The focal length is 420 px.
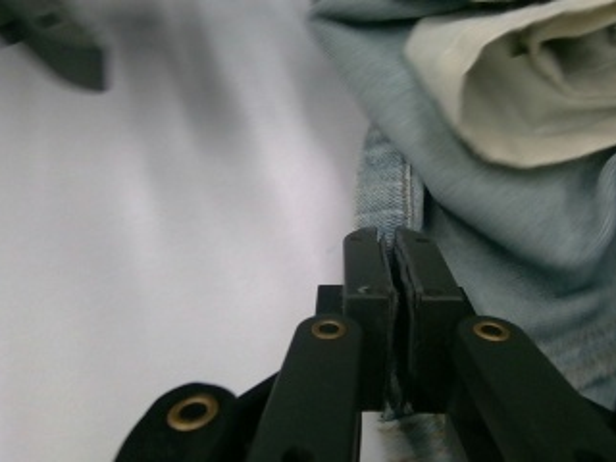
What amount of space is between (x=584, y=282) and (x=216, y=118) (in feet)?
0.505

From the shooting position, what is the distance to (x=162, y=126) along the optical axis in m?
0.191

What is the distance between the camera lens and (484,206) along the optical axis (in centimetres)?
10.8

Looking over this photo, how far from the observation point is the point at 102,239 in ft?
0.545

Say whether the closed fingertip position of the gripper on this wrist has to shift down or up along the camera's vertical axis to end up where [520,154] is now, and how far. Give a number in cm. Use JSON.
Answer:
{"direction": "up", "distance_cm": 2.8}

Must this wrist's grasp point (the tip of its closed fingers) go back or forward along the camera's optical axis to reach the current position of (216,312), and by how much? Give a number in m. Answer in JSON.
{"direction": "forward", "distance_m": 0.033}

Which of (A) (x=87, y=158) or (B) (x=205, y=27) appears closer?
(A) (x=87, y=158)

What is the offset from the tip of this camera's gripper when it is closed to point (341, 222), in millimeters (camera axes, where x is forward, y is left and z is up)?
(42, 6, 10)

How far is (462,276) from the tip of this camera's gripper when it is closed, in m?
0.028

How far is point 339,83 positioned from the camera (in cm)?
18.7

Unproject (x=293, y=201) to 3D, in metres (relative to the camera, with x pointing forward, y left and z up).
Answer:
(0.161, 0.005, 0.011)

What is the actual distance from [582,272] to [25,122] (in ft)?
0.770

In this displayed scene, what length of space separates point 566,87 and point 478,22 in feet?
0.122

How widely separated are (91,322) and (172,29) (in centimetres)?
15.5

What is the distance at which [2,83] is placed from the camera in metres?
0.223

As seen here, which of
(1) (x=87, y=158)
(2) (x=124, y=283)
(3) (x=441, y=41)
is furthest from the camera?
(1) (x=87, y=158)

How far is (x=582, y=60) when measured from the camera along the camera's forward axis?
0.122 meters

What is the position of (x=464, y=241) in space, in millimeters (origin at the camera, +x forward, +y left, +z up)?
(125, -48, -3)

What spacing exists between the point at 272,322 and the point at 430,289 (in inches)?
2.98

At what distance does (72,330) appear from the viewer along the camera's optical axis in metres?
0.150

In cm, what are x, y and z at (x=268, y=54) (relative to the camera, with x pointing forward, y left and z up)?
(20.3, 1.9, 8.5)

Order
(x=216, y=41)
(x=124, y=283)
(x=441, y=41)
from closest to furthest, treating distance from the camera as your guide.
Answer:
(x=441, y=41), (x=124, y=283), (x=216, y=41)

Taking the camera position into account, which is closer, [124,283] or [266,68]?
[124,283]

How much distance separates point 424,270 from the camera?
8.1 cm

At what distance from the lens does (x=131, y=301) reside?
0.496ft

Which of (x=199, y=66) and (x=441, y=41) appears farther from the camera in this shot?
(x=199, y=66)

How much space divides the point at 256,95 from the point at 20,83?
12.5cm
